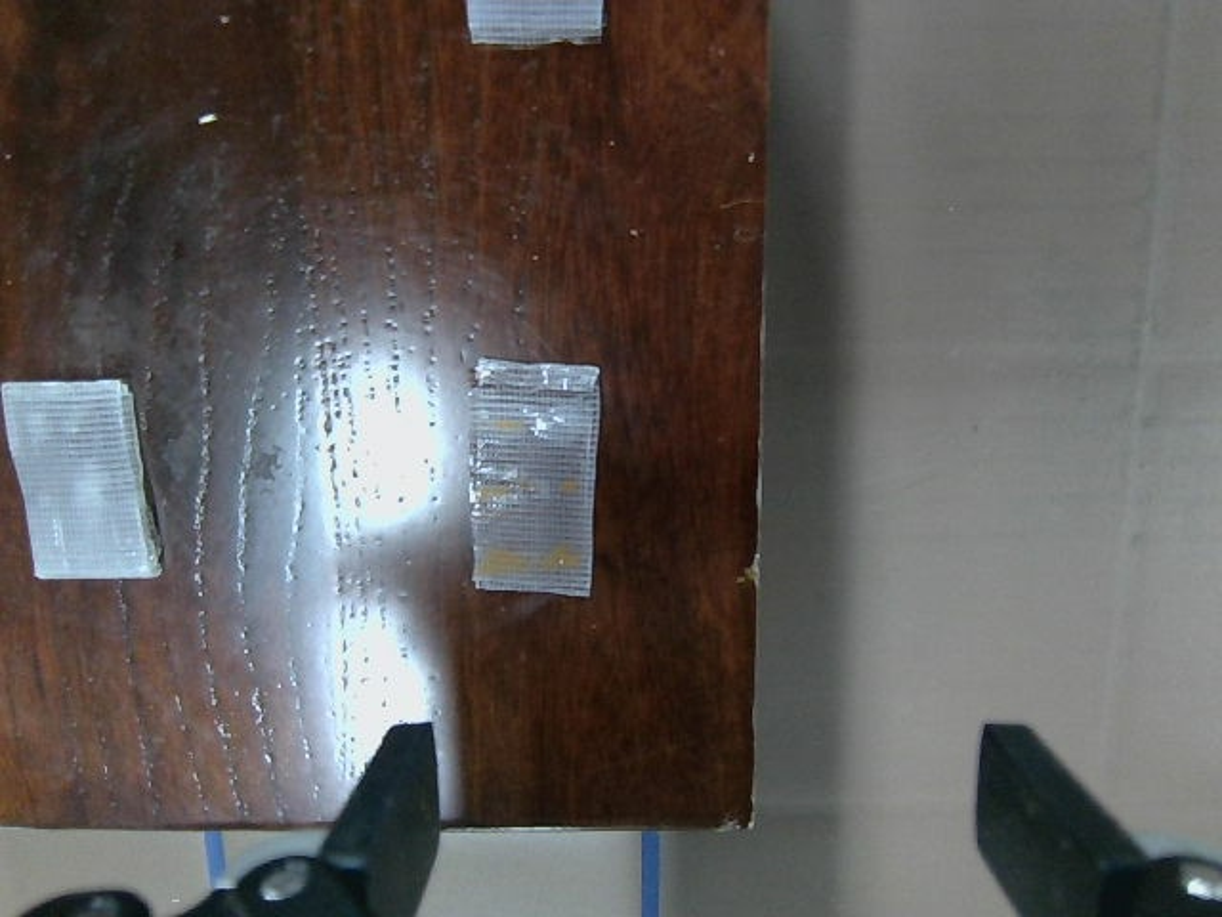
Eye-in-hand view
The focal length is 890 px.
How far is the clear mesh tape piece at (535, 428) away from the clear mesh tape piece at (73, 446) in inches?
4.6 in

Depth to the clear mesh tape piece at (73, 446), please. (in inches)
8.8 in

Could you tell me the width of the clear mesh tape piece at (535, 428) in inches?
1.2 in

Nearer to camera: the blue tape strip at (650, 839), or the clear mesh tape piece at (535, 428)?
the clear mesh tape piece

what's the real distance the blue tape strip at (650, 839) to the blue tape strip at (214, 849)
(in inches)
9.1 in

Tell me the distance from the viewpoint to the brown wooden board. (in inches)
8.5 in

